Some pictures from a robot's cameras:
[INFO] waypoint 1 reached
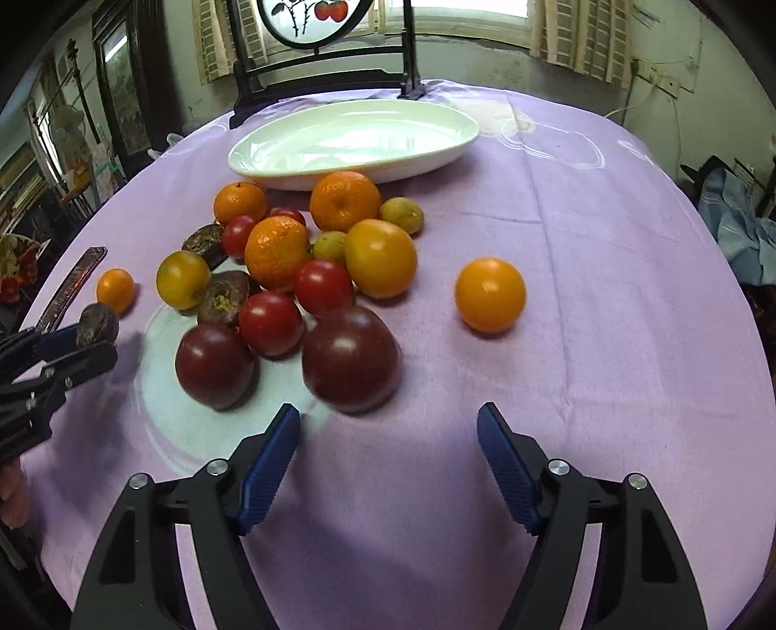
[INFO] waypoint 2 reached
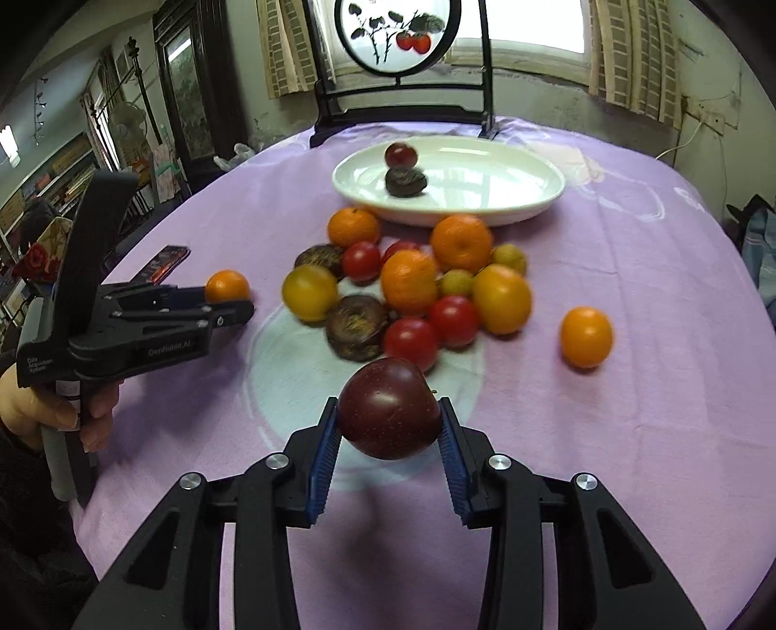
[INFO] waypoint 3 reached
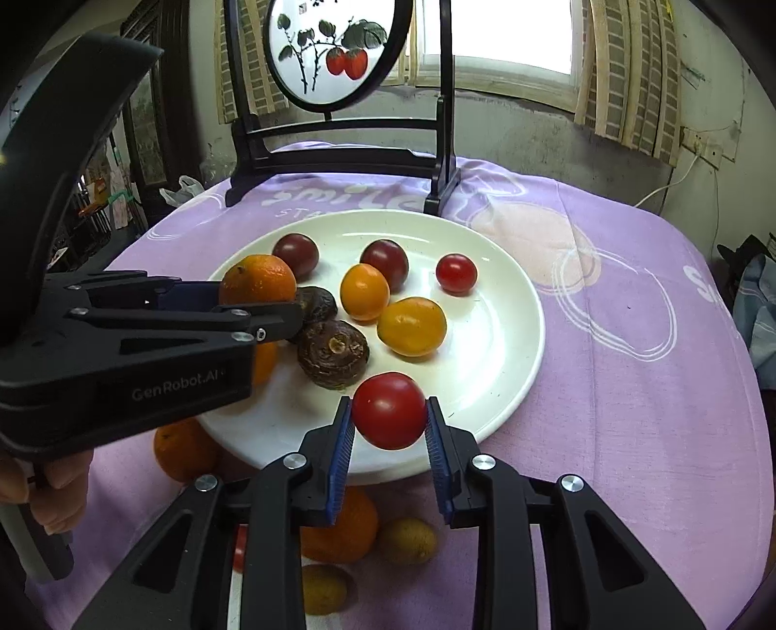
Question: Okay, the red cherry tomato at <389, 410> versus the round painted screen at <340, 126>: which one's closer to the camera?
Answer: The red cherry tomato.

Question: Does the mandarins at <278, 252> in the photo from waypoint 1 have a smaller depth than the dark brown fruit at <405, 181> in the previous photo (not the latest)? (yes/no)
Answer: Yes.

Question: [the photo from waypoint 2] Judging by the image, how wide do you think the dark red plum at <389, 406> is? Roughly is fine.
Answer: About 36 mm.

